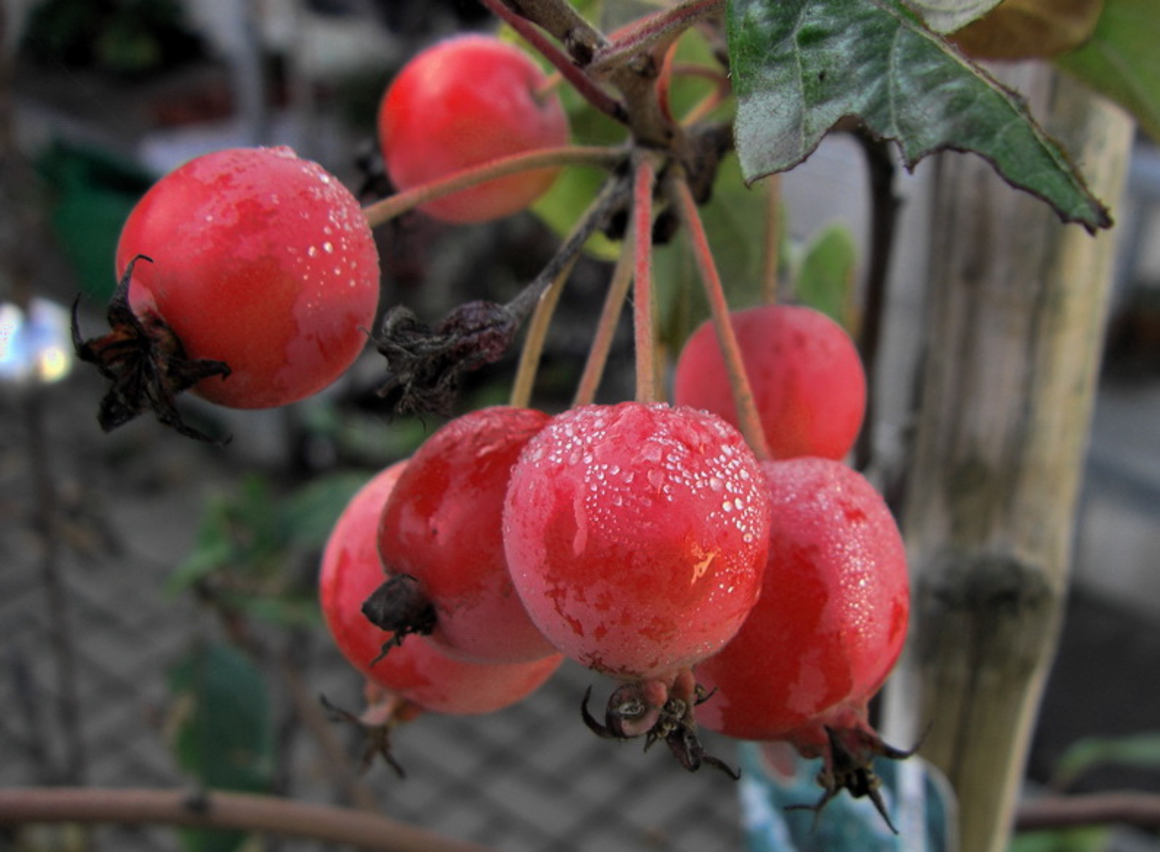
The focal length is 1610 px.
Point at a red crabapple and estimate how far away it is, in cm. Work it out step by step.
Pixel: (638, 552)
Edge pixels: (623, 403), (682, 762)
Size in the image = √((682 − 623)² + (762 − 403)²) = 364 px
Physical size ≈ 3.1 cm
Distance from the camera = focal length × physical size / size in the image = 1610 × 3.1 / 364 = 13.7 cm
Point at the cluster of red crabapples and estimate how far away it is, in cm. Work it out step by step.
Pixel: (528, 480)
Edge pixels: (155, 188), (902, 754)
Size in the image = √((902 − 155)² + (754 − 188)²) = 937 px
Physical size ≈ 8.4 cm
Distance from the camera = focal length × physical size / size in the image = 1610 × 8.4 / 937 = 14.4 cm
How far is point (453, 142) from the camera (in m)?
0.180
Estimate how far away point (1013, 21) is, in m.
0.163
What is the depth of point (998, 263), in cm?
19.5
